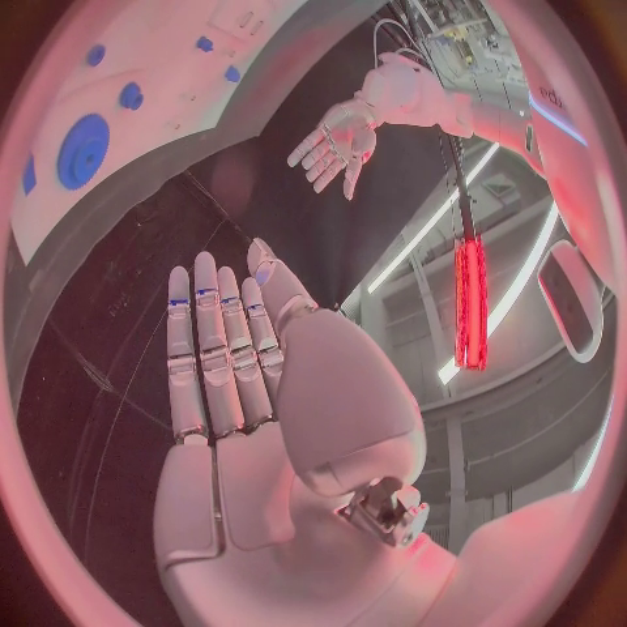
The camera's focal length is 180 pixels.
Given 47 centimetres, is the surface at x=239, y=241 nearer the camera than that?
Answer:
no
Given 79 centimetres, is the surface at x=305, y=263 nearer the camera than that?
Answer:
no
Given 200 centimetres, is the surface at x=286, y=183 nearer the camera than that?
Answer:
yes
Given 33 centimetres, is the surface at x=162, y=242 nearer the camera than that?
Answer:
no
Given 50 centimetres, is the surface at x=284, y=167 nearer the camera than that?
Answer:
no
Given 60 centimetres, is the surface at x=350, y=233 nearer the camera than that?
Answer:
no
